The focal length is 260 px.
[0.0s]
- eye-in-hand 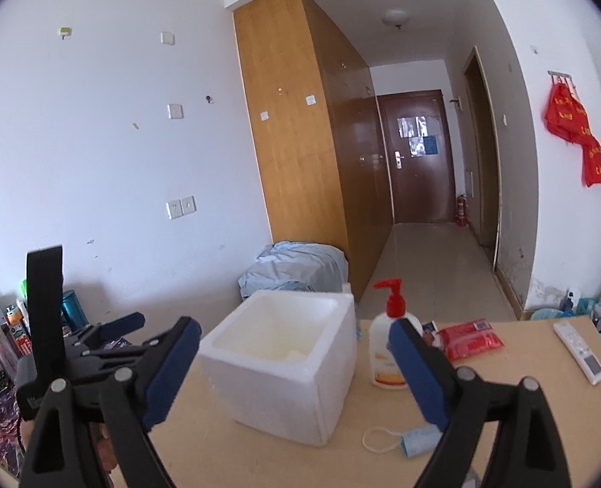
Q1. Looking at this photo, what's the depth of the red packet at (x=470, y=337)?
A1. 38.5 centimeters.

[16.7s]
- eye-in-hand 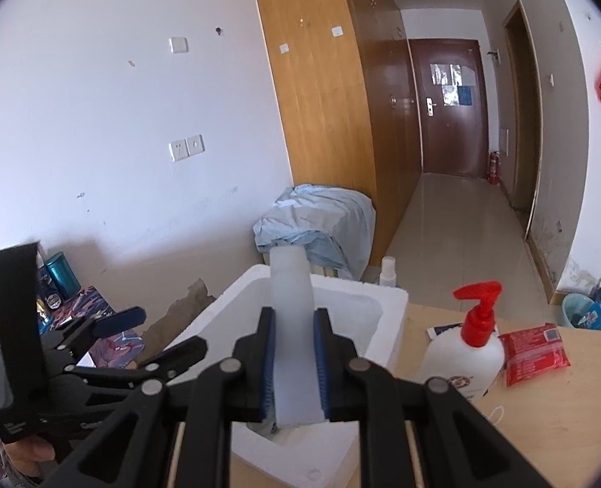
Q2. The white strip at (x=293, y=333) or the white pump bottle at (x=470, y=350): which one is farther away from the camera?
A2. The white pump bottle.

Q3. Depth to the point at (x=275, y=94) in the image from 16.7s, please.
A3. 148.7 centimeters.

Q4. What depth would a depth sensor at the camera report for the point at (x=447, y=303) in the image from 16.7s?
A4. 132.0 centimeters.

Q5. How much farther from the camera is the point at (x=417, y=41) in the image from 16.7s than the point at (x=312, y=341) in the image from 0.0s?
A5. 211.2 centimeters.

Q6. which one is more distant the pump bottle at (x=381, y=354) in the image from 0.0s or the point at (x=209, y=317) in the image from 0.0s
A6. The point at (x=209, y=317) in the image from 0.0s.

